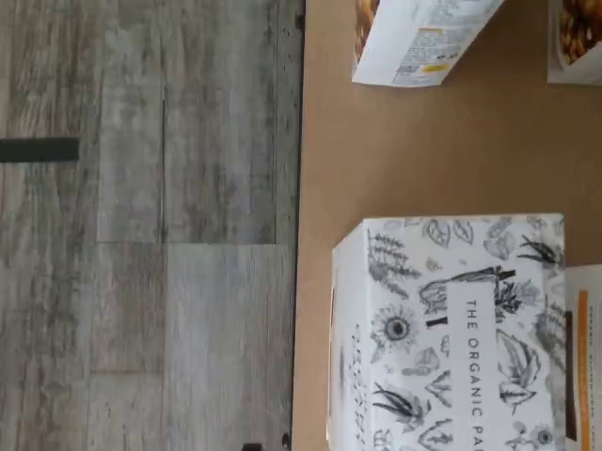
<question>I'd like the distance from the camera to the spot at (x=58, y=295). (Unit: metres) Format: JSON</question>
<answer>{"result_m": 0.424}</answer>
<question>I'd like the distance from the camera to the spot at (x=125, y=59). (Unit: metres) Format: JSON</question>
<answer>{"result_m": 0.441}</answer>
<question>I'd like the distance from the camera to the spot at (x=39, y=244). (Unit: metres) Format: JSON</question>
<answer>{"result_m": 0.427}</answer>
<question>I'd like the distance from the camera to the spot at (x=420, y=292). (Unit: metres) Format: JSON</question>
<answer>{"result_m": 0.177}</answer>
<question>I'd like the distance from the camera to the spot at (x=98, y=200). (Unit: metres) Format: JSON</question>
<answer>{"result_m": 0.431}</answer>
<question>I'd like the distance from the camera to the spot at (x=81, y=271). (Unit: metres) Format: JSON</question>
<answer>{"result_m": 0.426}</answer>
